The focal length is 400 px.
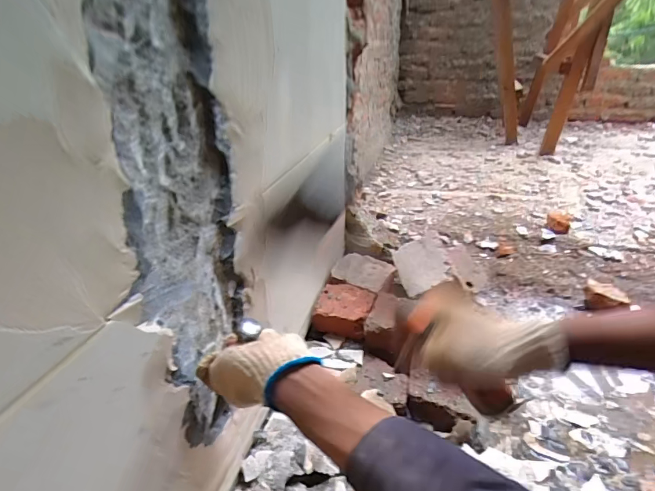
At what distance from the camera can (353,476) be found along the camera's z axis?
0.969ft

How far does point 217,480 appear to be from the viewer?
1.490ft

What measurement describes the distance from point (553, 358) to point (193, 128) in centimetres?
36.9

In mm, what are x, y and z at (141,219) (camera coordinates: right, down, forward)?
(-148, -21, 321)

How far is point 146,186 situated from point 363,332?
0.505m

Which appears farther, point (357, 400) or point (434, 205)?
point (434, 205)

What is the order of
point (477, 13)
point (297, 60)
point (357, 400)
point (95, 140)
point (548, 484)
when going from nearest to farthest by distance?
point (95, 140) → point (357, 400) → point (548, 484) → point (297, 60) → point (477, 13)

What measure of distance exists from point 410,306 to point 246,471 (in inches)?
15.61

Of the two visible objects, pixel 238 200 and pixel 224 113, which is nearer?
pixel 224 113

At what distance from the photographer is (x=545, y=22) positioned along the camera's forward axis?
7.538 feet

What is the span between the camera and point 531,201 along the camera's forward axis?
134.3cm

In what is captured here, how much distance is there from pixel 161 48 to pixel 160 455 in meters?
0.346

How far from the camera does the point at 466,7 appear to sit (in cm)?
227.0

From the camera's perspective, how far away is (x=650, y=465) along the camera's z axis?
577 millimetres

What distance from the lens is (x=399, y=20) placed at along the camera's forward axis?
2.198 meters

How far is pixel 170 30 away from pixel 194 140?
9.2 cm

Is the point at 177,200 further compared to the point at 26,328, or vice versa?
the point at 177,200

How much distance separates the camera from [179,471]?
39.6 centimetres

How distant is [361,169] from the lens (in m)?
1.629

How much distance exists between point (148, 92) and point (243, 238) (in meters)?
0.198

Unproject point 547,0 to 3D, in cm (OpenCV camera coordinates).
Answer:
(119.9, -133.5, 220.3)

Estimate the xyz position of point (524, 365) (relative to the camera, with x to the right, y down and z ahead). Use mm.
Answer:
(156, 95, 321)

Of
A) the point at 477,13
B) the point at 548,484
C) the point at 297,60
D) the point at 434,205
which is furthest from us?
the point at 477,13
